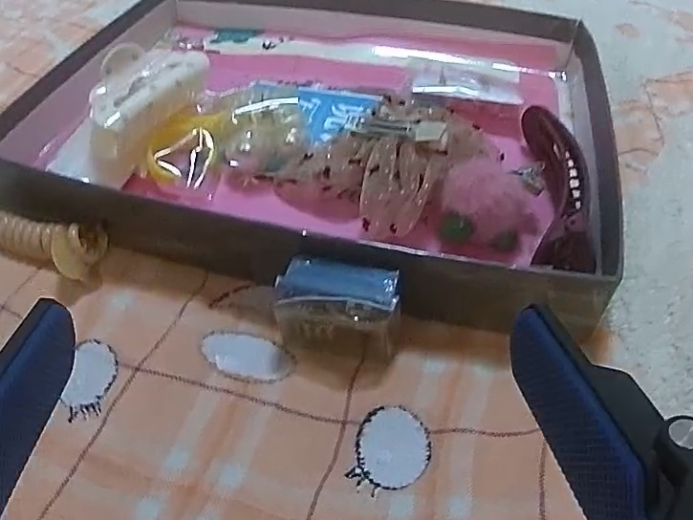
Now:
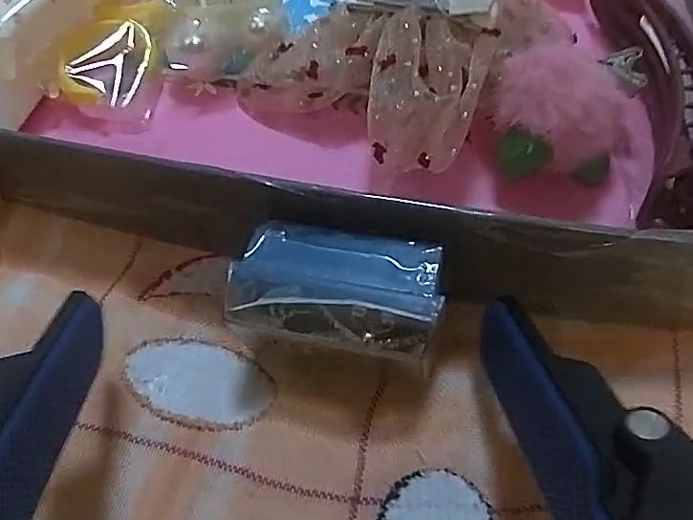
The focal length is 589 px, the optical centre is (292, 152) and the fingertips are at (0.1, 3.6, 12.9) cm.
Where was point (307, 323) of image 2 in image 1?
[319, 311]
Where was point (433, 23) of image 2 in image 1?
[404, 146]
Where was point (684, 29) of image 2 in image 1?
[581, 151]
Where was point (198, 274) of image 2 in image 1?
[247, 295]
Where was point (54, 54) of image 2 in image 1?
[144, 146]
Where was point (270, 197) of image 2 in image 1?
[297, 240]
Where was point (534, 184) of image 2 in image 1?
[467, 250]
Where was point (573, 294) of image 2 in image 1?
[481, 308]
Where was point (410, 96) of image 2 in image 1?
[386, 190]
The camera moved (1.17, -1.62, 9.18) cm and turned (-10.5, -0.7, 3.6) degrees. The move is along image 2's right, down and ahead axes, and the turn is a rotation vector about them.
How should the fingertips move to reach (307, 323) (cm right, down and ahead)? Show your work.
Match in image 1: (319, 311)
Lens distortion: small
Without the rotation = (319, 311) rotated by (10.5, 0.7, -3.6) degrees = (332, 197)
Disparity in y = 197 - 323 = -126 px
Pixels from centre = 197 - 152 = 45 px
Depth = (focal length * move down - pixels from centre * move ahead) / disparity = (589 * (-1.62) - 45 * 9.18) / (-126) = (-954.18 - 413.1) / (-126) = -1367.28 / (-126) = 10.9 cm
Right of the camera = (x - centre x) * depth / focal length = (307 - 292) * 10.9 / 589 = 0.3 cm
Down from the camera = (y - centre y) * depth / focal length = (323 - 152) * 10.9 / 589 = 3.2 cm
Offset = (right, down, depth) - fingertips = (0.3, 3.2, 10.9) - (0.1, 3.6, 12.9) = (0.2, -0.4, -2.0) cm
Between the fingers? yes
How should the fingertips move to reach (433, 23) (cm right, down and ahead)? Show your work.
Match in image 1: (404, 146)
Lens distortion: too large to triangulate
Depth ~ 15.5 cm
Right of the camera ~ 3.9 cm
Down from the camera ~ -3.5 cm
Offset = (right, down, depth) - fingertips = (3.9, -3.5, 15.5) - (0.1, 3.6, 12.9) = (3.8, -7.1, 2.6) cm
Between the fingers? no
